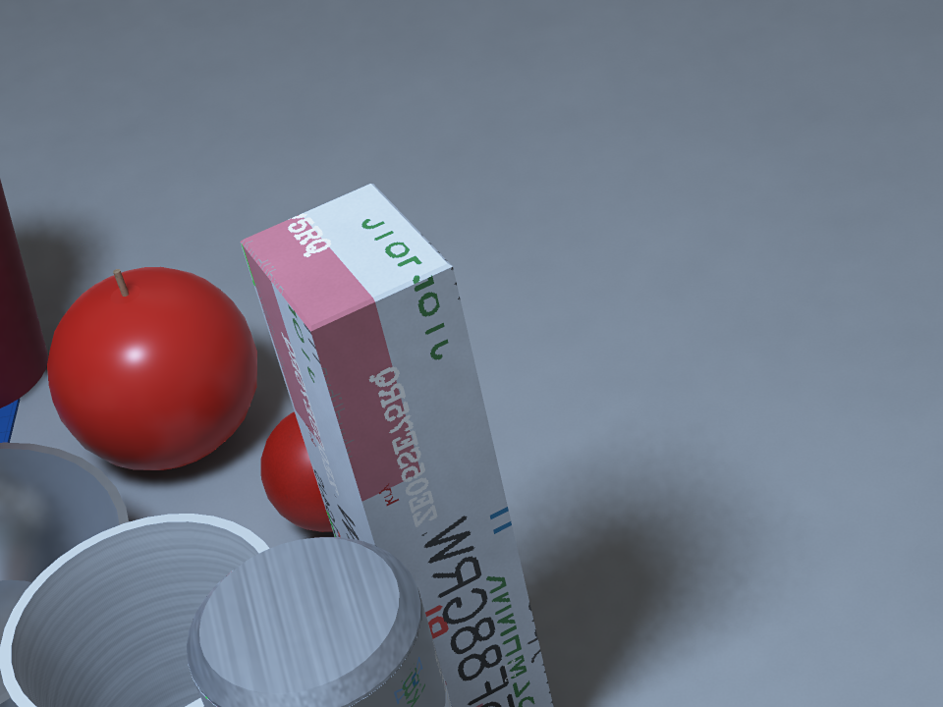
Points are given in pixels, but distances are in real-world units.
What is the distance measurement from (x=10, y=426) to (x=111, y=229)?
0.419 ft

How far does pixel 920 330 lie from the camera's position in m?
0.63

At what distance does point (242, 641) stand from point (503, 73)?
47.2 cm

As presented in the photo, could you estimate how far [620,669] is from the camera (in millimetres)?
533

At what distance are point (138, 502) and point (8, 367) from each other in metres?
0.09

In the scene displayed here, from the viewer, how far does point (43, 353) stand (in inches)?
27.34

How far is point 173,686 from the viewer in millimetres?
503

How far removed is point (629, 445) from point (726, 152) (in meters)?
0.18

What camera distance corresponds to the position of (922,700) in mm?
505

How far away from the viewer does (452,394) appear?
42.6cm

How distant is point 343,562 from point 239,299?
0.33 meters

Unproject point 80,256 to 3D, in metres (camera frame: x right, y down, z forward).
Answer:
(-0.167, -0.041, 0.757)

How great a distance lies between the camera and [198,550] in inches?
18.78

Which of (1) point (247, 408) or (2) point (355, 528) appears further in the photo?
(1) point (247, 408)

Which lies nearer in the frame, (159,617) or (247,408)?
(159,617)

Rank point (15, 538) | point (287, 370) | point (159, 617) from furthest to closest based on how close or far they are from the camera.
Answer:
point (15, 538) > point (159, 617) > point (287, 370)

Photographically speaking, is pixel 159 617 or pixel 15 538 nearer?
pixel 159 617

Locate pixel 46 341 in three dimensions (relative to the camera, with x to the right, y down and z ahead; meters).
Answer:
(-0.171, -0.005, 0.714)

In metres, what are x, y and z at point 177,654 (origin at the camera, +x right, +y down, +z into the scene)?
(-0.083, 0.085, 0.498)

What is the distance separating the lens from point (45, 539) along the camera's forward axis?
0.60m

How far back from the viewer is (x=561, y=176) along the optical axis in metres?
0.74

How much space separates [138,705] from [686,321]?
25.7 cm

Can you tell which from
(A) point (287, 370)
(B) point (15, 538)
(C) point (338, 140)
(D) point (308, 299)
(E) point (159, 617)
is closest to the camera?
(D) point (308, 299)
